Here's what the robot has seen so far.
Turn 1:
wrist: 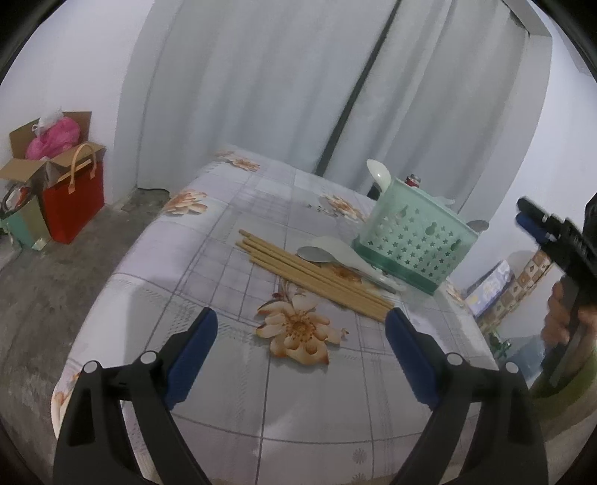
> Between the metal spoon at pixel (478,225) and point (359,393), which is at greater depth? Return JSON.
{"estimate": "metal spoon at pixel (478,225)"}
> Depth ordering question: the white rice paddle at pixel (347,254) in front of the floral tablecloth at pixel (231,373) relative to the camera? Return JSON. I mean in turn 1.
{"estimate": false}
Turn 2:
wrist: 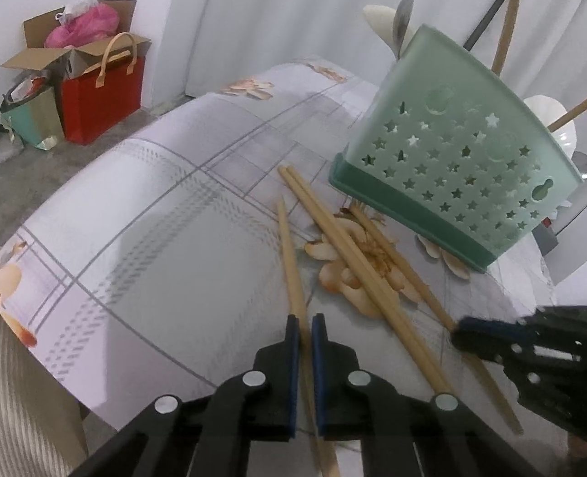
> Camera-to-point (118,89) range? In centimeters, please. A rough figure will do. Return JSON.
{"estimate_cm": 78}
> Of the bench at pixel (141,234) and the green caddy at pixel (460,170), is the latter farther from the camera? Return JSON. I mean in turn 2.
{"estimate": true}
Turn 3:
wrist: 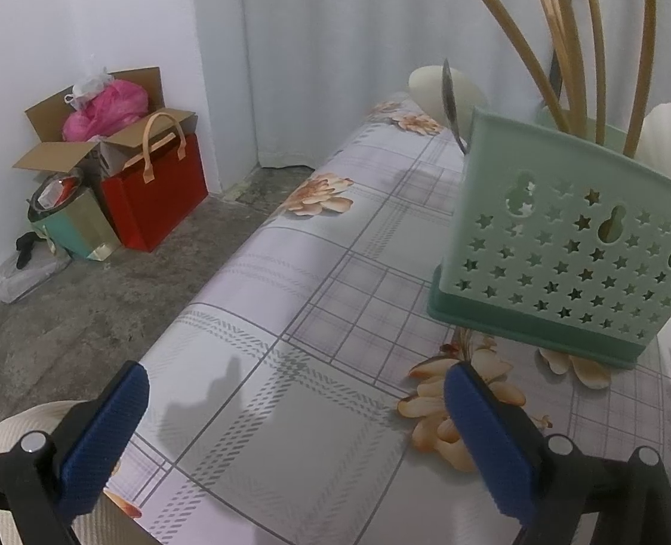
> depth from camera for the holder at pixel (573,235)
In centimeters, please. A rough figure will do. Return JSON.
{"estimate_cm": 17}
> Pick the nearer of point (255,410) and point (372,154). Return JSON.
{"estimate": "point (255,410)"}
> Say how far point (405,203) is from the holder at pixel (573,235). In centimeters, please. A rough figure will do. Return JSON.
{"estimate_cm": 20}
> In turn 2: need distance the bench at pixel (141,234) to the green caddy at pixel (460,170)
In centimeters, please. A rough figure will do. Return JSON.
{"estimate_cm": 22}
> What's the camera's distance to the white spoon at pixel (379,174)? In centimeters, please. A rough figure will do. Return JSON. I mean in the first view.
{"estimate_cm": 34}
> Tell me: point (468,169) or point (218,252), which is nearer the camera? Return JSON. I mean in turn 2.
{"estimate": "point (218,252)"}
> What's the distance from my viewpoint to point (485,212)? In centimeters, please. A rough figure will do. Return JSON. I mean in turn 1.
{"estimate_cm": 111}
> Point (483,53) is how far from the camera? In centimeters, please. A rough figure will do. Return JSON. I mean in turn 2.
{"estimate_cm": 66}
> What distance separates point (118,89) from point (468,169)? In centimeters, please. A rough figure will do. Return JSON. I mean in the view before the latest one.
{"estimate_cm": 110}
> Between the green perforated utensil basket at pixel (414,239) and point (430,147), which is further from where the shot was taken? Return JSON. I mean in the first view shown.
{"estimate": "point (430,147)"}
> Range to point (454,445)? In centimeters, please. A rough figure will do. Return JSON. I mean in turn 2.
{"estimate_cm": 4}
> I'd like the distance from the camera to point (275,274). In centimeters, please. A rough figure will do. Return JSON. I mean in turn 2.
{"estimate_cm": 15}
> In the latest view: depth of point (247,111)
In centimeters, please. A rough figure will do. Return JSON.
{"estimate_cm": 120}
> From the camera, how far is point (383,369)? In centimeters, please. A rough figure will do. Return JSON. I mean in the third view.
{"estimate_cm": 22}
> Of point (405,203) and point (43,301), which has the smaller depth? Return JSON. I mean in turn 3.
{"estimate": "point (405,203)"}
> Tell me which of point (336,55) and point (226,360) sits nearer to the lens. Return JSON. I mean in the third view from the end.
{"estimate": "point (226,360)"}
